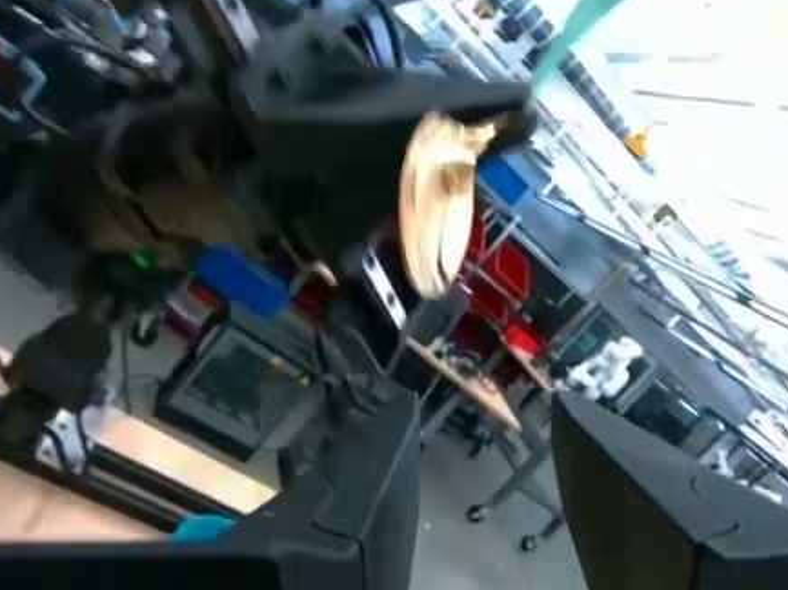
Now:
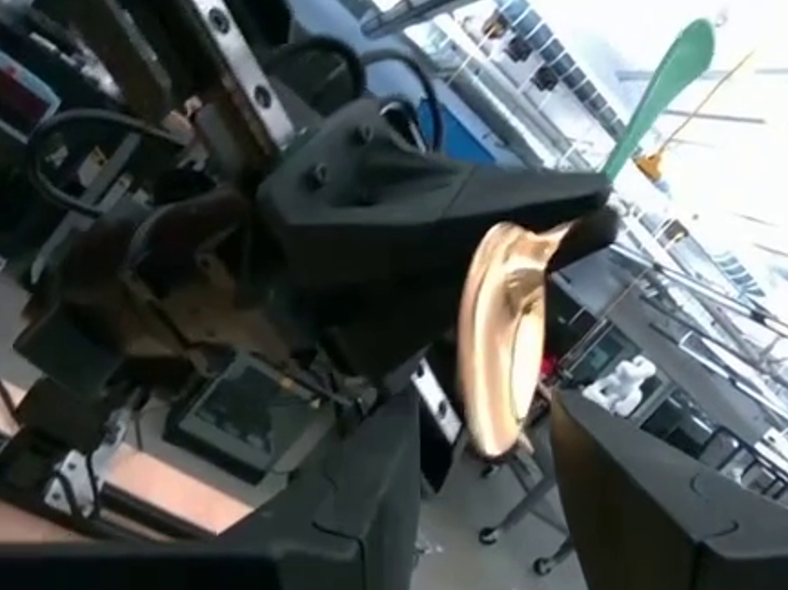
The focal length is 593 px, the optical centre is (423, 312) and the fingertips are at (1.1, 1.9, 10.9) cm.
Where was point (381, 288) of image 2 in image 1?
[337, 179]
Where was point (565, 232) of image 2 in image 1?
[493, 129]
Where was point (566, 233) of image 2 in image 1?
[496, 133]
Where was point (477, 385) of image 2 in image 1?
[417, 247]
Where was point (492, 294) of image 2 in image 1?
[429, 173]
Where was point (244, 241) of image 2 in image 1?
[216, 139]
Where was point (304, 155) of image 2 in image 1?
[270, 60]
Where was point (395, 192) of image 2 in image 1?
[350, 94]
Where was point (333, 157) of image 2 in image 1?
[296, 64]
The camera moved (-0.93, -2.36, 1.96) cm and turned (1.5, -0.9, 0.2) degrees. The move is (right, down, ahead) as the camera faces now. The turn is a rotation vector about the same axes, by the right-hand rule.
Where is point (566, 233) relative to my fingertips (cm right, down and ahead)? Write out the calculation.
In image 1: (496, 133)
Lens distortion: small
Corrected for the turn = (496, 133) rotated by (-1.5, 0.9, -0.2) degrees = (504, 149)
Disparity in y = 149 − 233 = -84 px
Pixels from centre = 149 − 312 = -163 px
Depth = (focal length × move down − pixels from centre × move ahead) / disparity = (593 × (-2.36) − (-163) × 1.96) / (-84) = (-1399.48 − (-319.48)) / (-84) = -1080 / (-84) = 12.9 cm
Right of the camera = (x − centre x) × depth / focal length = (566 − 423) × 12.9 / 593 = 3.1 cm
Down from the camera = (y − centre y) × depth / focal length = (233 − 312) × 12.9 / 593 = -1.7 cm
From the fingertips = (right, down, depth) − fingertips = (3.1, -1.7, 12.9) − (1.1, 1.9, 10.9) = (2.0, -3.6, 2.0) cm
Would the fingertips close on that exact spot? no
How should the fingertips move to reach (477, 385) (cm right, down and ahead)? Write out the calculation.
In image 1: (417, 247)
Lens distortion: small
Corrected for the turn = (417, 247) rotated by (-1.5, 0.9, -0.2) degrees = (426, 263)
Disparity in y = 263 − 385 = -122 px
Pixels from centre = 263 − 312 = -49 px
Depth = (focal length × move down − pixels from centre × move ahead) / disparity = (593 × (-2.36) − (-49) × 1.96) / (-122) = (-1399.48 − (-96.04)) / (-122) = -1303.44 / (-122) = 10.7 cm
Right of the camera = (x − centre x) × depth / focal length = (477 − 423) × 10.7 / 593 = 1.0 cm
Down from the camera = (y − centre y) × depth / focal length = (385 − 312) × 10.7 / 593 = 1.3 cm
From the fingertips = (right, down, depth) − fingertips = (1.0, 1.3, 10.7) − (1.1, 1.9, 10.9) = (-0.1, -0.6, -0.2) cm
Would the fingertips close on that exact spot? yes
